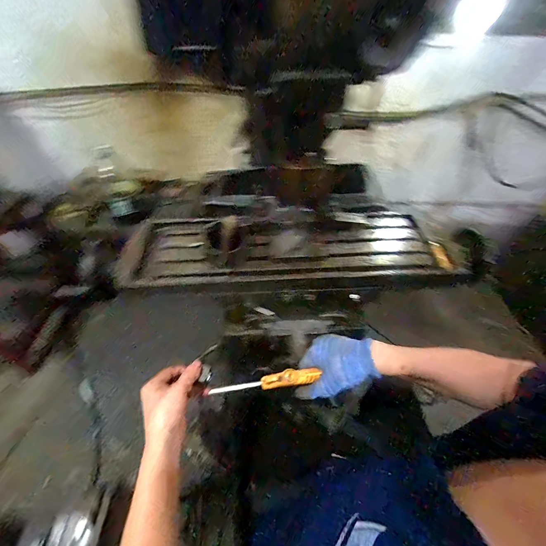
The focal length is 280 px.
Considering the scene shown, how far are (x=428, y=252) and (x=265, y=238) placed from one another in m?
0.40

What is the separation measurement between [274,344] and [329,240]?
31.1 cm

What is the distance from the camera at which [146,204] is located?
1566mm

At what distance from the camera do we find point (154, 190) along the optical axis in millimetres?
1556

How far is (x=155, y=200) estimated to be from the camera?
5.139ft

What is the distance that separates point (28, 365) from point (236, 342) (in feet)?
4.07

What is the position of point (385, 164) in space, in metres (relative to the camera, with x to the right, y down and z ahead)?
(0.313, -0.299, 0.777)

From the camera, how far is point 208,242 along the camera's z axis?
0.69m

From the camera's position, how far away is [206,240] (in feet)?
2.27

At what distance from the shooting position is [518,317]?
58.5 cm

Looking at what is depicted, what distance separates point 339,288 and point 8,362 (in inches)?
61.64

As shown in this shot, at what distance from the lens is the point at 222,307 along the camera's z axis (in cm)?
75.2

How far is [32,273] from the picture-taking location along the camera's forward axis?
140.6 centimetres

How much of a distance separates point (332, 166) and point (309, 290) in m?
0.36

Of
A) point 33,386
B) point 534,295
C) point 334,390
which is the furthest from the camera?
point 33,386

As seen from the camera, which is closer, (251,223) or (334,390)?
(334,390)

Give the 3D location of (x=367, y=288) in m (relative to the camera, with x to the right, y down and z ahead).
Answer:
(0.227, 0.038, 0.672)

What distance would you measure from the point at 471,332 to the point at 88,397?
1516mm

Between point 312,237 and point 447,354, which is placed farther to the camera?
point 312,237

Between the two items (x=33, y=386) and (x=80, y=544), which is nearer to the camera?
(x=80, y=544)

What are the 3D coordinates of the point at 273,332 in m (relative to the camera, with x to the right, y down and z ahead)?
(0.001, 0.158, 0.751)

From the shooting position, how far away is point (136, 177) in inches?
60.44

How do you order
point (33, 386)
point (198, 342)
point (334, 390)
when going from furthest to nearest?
point (33, 386) → point (198, 342) → point (334, 390)
